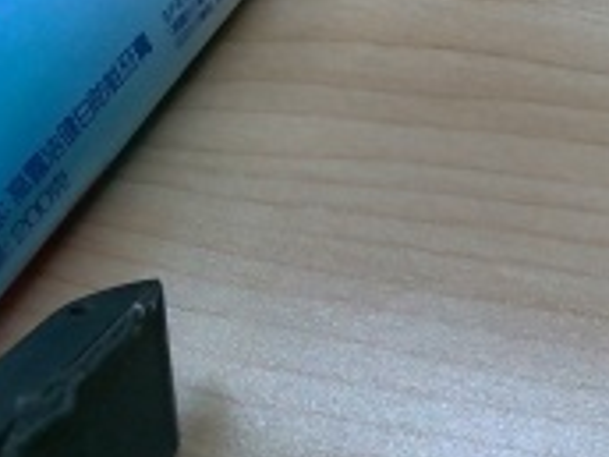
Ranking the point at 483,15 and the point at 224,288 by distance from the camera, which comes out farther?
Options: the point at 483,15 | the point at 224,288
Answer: the point at 483,15
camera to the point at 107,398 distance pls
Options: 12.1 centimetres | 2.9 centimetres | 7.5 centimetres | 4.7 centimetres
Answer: 7.5 centimetres
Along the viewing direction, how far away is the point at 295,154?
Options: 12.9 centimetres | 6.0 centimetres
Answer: 12.9 centimetres
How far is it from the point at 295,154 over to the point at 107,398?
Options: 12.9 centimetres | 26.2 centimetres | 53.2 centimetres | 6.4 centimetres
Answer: 6.4 centimetres
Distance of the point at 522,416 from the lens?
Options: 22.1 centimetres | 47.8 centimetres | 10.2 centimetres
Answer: 10.2 centimetres
